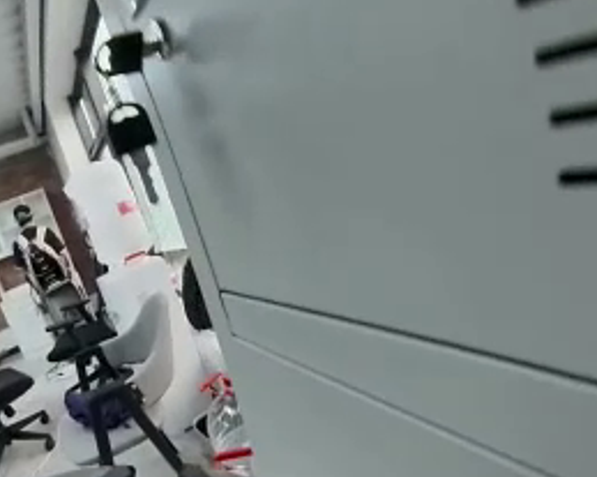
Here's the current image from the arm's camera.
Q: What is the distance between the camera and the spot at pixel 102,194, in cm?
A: Somewhere near 133.6 cm.
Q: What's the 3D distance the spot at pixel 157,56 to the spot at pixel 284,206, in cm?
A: That's roughly 10.8 cm.
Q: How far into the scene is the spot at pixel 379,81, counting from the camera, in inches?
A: 3.8 in or so.
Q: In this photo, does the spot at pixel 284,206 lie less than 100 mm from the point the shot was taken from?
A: No
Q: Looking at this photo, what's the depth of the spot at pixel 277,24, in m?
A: Depth: 0.111 m.
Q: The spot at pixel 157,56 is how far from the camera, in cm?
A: The camera is 16.7 cm from the spot at pixel 157,56.
